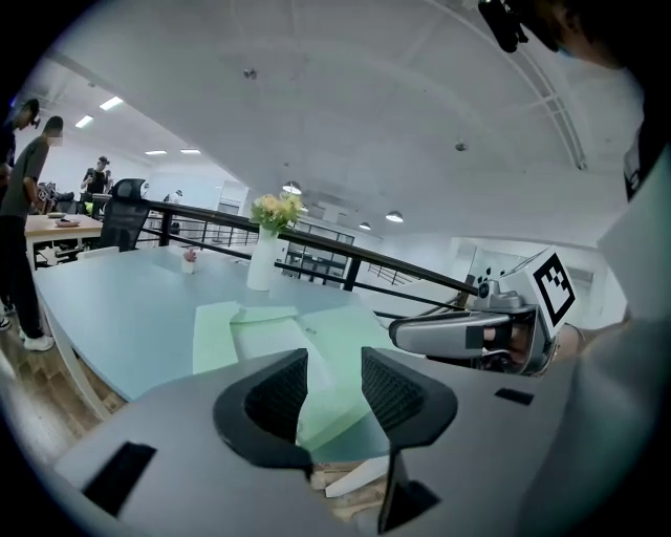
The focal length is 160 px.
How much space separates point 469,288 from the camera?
1183 mm

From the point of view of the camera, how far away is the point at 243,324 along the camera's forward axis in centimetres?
32.2

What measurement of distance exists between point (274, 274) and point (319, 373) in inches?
25.87

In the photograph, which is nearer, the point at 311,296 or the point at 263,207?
the point at 263,207

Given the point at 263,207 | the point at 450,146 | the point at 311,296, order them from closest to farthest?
the point at 263,207 < the point at 311,296 < the point at 450,146

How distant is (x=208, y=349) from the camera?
0.20 metres

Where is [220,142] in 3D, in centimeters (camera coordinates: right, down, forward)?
(-227.4, -252.9, 220.1)

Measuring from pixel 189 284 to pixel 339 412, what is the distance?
21.72 inches

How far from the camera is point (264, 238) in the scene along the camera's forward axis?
0.54 metres

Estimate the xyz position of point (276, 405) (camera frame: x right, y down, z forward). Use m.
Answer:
(-0.035, 0.080, 0.073)

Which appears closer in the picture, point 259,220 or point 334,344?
point 334,344

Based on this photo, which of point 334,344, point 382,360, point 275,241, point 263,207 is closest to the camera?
point 382,360

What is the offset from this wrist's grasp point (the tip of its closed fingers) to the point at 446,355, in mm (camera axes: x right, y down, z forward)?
(88, 21, 2)

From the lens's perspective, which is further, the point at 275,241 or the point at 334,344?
the point at 275,241

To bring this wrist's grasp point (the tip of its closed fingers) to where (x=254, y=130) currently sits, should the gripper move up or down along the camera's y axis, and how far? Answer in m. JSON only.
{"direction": "up", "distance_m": 3.043}

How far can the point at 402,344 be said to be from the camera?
133mm

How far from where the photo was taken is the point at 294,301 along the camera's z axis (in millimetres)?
568

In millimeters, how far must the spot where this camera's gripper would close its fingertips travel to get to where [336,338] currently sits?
328

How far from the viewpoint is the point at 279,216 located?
0.49 metres

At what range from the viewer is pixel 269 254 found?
0.56m

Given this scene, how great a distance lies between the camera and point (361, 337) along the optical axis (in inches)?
17.62

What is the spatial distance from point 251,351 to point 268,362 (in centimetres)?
23.8

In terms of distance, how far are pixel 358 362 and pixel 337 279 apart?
72.7 cm

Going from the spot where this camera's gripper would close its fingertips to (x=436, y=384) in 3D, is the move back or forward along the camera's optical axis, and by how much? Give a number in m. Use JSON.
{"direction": "back", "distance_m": 0.057}

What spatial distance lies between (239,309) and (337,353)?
25.0cm

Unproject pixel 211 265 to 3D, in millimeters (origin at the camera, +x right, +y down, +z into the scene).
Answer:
(-586, -19, 633)

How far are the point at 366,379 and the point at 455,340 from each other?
81mm
